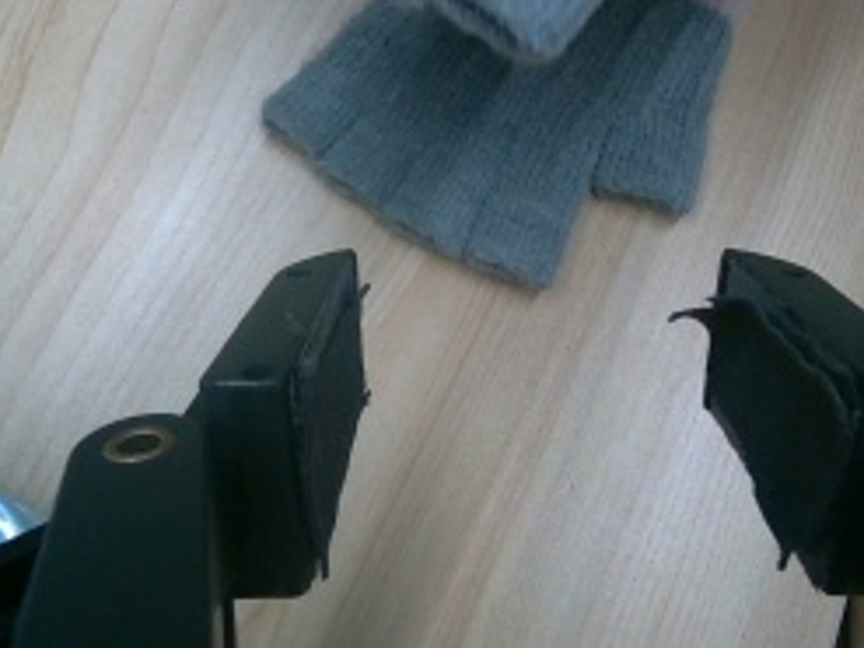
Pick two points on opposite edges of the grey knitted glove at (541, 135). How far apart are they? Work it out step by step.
True span ≈ 11.4 cm
Endpoints: (314, 158), (704, 119)
Span in the image = √((704 − 314)² + (158 − 119)²) = 392 px
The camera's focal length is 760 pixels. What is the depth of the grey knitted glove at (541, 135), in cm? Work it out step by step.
Distance from the camera = focal length × true span / span in the image = 760 × 11.4 / 392 = 22.1 cm
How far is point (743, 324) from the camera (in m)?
0.101
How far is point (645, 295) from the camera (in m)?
0.207
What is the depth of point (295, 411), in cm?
7.9
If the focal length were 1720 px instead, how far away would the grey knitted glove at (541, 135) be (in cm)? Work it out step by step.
Distance from the camera = focal length × true span / span in the image = 1720 × 11.4 / 392 = 50.0 cm
